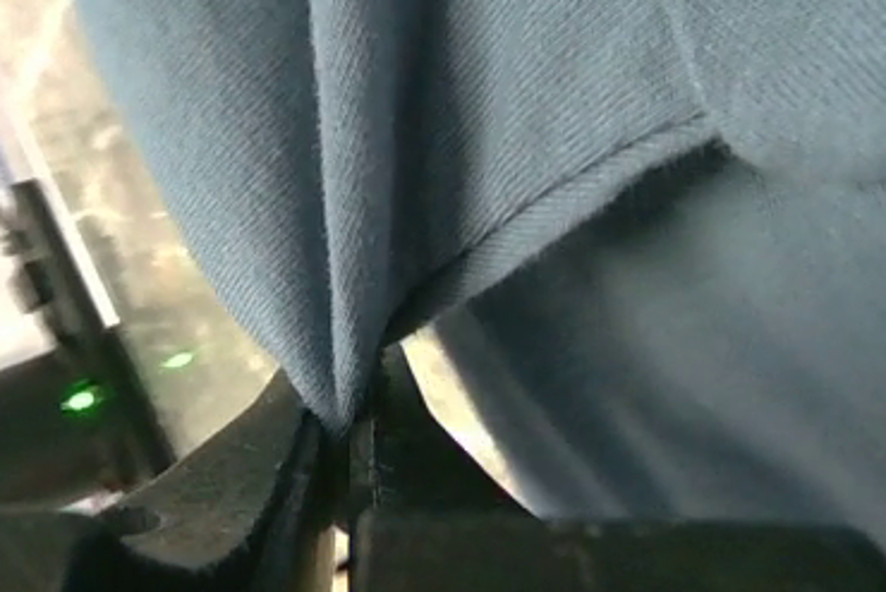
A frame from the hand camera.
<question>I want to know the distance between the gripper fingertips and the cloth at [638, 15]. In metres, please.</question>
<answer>The cloth at [638, 15] is 0.079 metres away.</answer>
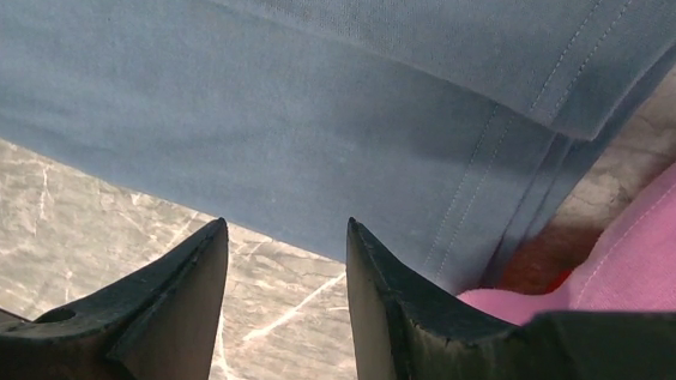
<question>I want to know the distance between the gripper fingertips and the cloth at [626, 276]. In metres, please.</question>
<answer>The cloth at [626, 276] is 0.101 metres away.</answer>
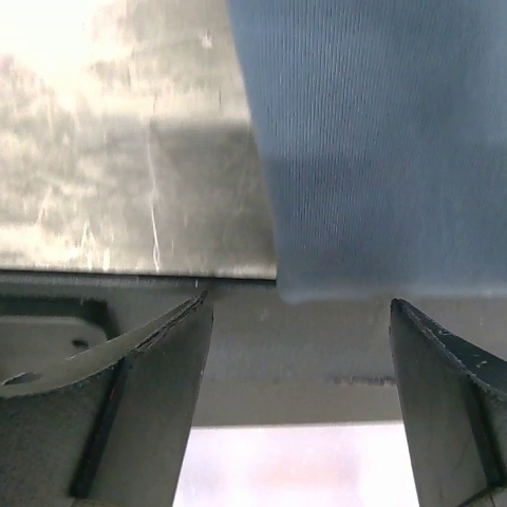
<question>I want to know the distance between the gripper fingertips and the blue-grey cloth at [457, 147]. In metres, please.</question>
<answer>The blue-grey cloth at [457, 147] is 0.075 metres away.</answer>
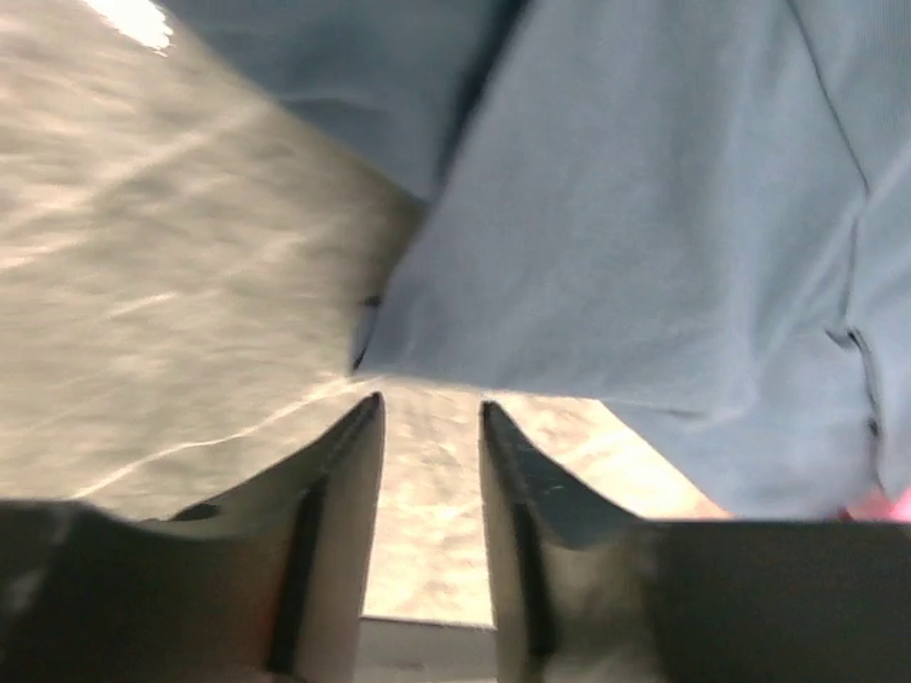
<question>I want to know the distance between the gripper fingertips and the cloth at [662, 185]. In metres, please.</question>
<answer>The cloth at [662, 185] is 0.105 metres away.</answer>
